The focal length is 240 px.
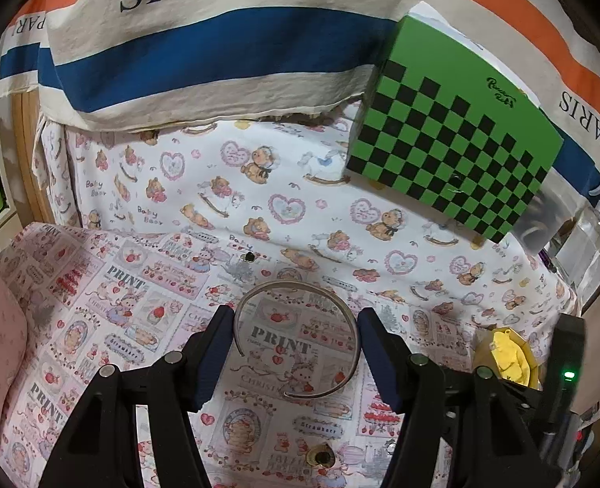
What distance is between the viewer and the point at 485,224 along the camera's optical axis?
17.4cm

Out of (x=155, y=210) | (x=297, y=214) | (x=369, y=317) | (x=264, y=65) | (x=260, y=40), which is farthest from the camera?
(x=155, y=210)

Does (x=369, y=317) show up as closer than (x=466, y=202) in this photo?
Yes

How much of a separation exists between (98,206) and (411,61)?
0.42 meters

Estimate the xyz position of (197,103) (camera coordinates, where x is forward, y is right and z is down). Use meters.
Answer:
(0.174, -0.090, -0.125)

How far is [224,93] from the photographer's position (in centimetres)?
17.1

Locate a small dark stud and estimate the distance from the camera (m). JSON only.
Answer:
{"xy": [249, 256], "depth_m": 0.276}

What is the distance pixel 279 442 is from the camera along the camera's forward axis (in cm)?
13.3

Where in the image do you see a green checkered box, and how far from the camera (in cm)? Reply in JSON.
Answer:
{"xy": [453, 143], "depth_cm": 14.1}

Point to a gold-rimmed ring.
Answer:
[320,455]

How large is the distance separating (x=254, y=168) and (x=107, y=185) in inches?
9.82

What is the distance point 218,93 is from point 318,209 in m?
0.14

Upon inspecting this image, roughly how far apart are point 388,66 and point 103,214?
1.350 ft

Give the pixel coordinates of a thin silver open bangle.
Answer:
(327, 292)

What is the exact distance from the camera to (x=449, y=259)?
22.9 cm

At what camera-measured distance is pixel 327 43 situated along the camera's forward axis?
0.503 ft

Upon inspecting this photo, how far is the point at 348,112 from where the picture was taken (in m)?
0.26

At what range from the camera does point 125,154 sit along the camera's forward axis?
0.22 metres

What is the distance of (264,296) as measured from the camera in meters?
0.24

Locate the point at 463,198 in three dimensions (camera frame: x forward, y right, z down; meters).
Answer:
(0.166, 0.137, -0.039)

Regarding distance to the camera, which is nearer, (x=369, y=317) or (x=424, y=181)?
(x=369, y=317)
